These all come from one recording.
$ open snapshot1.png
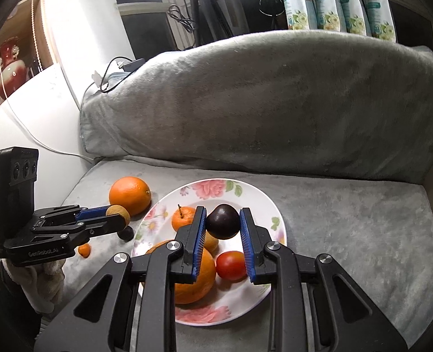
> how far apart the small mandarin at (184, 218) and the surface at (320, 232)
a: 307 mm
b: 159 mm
b
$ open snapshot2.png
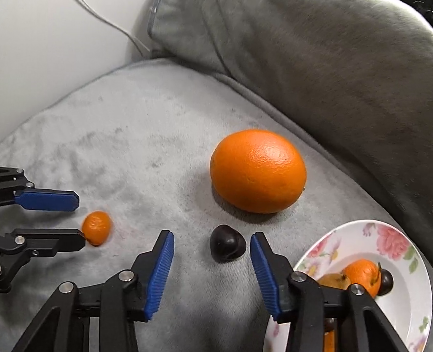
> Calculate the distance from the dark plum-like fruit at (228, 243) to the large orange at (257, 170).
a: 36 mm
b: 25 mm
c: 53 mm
c
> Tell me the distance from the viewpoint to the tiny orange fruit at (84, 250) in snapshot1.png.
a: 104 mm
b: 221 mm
b
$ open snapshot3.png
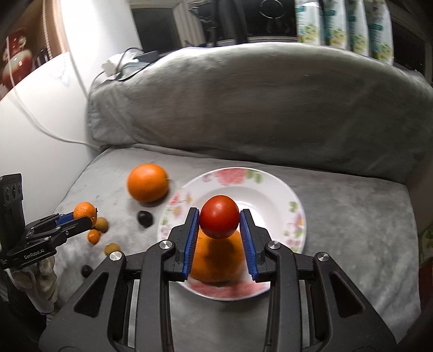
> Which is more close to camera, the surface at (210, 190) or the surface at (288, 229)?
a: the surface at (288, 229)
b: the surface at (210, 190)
a
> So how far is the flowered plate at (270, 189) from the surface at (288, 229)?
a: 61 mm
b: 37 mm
a
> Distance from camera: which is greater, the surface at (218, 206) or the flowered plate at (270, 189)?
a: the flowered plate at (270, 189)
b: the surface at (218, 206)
a
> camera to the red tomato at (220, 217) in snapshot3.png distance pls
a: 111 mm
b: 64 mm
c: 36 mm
a
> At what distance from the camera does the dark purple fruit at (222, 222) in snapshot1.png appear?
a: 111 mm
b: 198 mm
a
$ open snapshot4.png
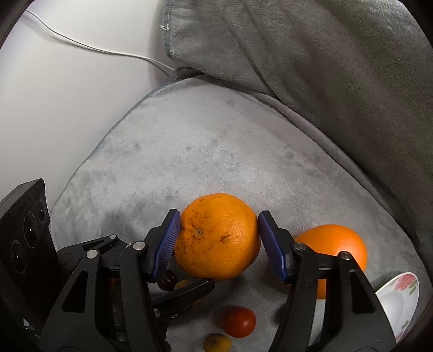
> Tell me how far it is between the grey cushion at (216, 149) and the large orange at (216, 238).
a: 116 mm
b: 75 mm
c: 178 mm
a
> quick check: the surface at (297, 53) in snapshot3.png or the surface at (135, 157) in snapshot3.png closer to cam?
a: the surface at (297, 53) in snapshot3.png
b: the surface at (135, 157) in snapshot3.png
a
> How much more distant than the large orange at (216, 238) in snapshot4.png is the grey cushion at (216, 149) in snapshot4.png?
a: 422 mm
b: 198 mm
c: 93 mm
c
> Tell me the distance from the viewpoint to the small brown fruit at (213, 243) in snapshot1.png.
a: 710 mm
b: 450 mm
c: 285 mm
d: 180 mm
d
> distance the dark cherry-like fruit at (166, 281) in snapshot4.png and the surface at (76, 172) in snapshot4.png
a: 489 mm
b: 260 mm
b
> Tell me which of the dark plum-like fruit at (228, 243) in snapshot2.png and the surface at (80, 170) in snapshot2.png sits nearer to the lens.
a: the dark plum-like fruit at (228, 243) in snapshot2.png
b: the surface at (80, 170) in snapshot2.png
a
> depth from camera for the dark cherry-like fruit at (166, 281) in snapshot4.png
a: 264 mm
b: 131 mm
b
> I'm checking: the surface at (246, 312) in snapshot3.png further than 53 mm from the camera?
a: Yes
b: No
a
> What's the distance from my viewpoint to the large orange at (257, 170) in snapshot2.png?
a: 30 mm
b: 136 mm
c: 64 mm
b
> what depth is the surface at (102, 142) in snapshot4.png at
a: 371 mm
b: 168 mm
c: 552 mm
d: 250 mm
d
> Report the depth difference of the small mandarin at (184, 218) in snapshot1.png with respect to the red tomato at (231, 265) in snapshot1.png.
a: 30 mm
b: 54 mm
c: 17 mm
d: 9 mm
b
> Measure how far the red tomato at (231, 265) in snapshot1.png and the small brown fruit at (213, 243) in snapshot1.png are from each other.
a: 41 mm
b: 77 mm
a
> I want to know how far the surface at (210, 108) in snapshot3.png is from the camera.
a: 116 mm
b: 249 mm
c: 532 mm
b
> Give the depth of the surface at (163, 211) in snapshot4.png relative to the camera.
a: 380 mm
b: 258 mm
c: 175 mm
c
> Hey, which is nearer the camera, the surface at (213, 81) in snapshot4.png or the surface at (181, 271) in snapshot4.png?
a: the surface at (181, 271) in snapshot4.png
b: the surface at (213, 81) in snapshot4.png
a
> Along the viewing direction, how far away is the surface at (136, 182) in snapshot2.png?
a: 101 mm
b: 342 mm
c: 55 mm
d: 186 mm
d
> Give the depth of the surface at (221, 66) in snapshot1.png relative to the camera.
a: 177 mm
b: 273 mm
a
